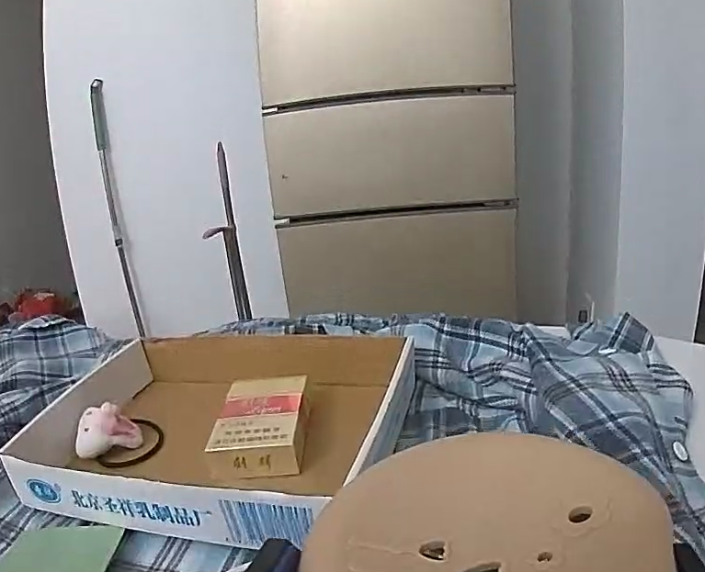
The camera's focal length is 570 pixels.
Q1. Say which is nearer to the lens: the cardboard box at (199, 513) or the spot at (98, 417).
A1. The cardboard box at (199, 513).

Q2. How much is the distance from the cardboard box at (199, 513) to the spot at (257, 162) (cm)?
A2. Approx. 155.1 centimetres.

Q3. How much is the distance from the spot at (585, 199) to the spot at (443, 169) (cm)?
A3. Approx. 56.4 centimetres.

